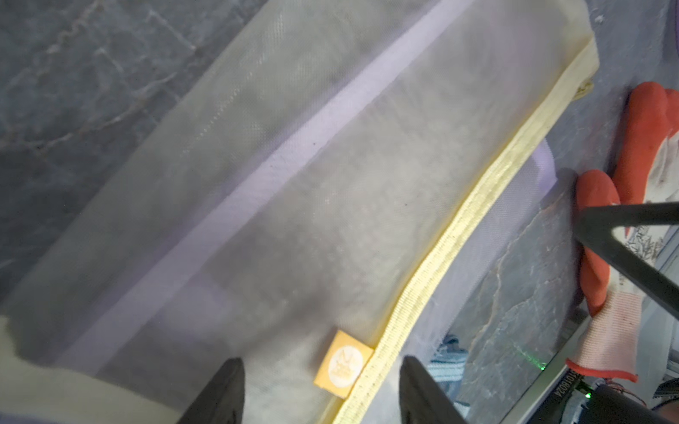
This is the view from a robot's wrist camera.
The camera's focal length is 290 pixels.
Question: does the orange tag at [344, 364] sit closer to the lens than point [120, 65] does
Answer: No

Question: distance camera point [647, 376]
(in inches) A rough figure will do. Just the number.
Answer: 18

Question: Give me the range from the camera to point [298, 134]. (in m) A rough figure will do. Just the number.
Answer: 0.10

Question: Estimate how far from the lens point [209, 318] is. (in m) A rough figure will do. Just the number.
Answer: 0.10

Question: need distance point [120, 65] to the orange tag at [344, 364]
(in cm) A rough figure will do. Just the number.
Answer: 13

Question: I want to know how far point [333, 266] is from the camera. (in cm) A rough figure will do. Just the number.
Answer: 12

